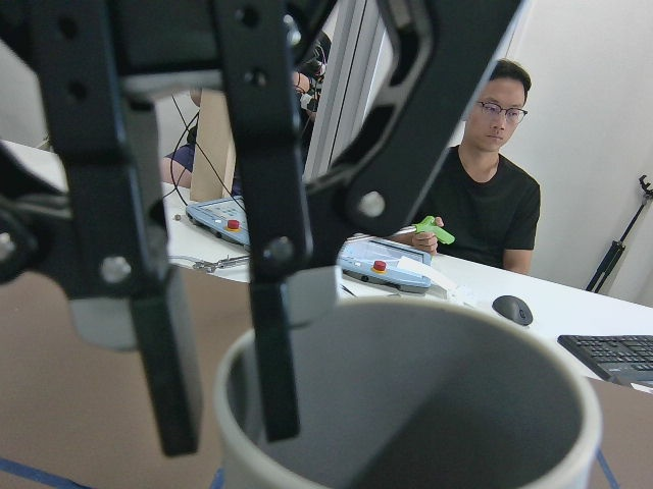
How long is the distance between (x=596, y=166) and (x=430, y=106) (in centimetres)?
273.3

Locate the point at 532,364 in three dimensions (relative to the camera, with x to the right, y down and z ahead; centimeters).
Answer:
(5.7, 3.4, 13.3)

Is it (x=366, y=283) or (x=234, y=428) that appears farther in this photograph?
(x=366, y=283)

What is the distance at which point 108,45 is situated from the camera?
7.4 centimetres

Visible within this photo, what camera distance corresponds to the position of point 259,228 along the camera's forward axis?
0.090 m

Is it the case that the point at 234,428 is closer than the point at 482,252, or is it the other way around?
the point at 234,428

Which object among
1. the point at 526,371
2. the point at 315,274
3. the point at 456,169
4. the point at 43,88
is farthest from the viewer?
the point at 456,169

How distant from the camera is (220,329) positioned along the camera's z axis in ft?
2.007

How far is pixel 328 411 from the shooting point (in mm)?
156

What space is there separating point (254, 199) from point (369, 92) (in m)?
0.546

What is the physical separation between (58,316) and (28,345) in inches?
2.51

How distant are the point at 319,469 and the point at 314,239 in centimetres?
9.4

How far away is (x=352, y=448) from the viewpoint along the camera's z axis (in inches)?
6.29

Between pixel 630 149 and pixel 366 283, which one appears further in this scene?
pixel 630 149

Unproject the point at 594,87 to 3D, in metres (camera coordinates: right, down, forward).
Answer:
(1.310, -0.767, 2.313)

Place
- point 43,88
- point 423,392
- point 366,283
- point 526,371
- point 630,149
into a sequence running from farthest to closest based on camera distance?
point 630,149
point 366,283
point 423,392
point 526,371
point 43,88

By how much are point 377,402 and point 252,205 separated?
0.331ft

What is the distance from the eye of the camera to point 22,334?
0.522 metres

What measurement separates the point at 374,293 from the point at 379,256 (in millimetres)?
161

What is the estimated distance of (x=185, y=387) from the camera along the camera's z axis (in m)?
0.097

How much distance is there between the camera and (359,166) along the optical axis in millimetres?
91

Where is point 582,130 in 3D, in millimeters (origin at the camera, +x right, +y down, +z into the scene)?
(1288, -568, 2387)

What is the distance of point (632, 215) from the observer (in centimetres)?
246.2
